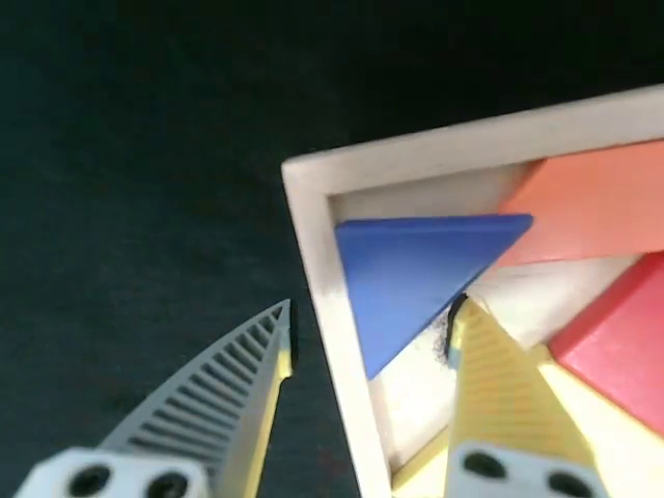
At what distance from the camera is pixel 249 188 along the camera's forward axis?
12.9 cm

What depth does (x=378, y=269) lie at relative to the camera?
12.2cm

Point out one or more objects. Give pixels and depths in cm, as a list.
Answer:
- dark blue triangle (405, 270): 12.1 cm
- tray (312, 239): 12.4 cm

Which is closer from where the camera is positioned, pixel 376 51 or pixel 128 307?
pixel 376 51

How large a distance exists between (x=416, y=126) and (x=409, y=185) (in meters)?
0.01

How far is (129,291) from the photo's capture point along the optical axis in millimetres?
150

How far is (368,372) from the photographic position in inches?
5.31

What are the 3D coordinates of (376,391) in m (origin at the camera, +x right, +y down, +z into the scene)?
(0.017, 0.045, 0.142)

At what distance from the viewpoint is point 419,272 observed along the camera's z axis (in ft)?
0.39

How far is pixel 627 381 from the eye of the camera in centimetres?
11.9

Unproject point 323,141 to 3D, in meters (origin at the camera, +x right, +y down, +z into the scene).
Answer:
(0.001, -0.026, 0.121)

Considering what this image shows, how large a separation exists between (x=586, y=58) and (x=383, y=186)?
5.2cm

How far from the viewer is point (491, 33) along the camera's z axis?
0.344 feet

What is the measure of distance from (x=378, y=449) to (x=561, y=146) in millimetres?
100

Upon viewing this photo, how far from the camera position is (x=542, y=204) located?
0.363 feet

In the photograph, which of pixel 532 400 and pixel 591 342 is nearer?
pixel 532 400

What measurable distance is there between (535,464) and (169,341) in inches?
4.56
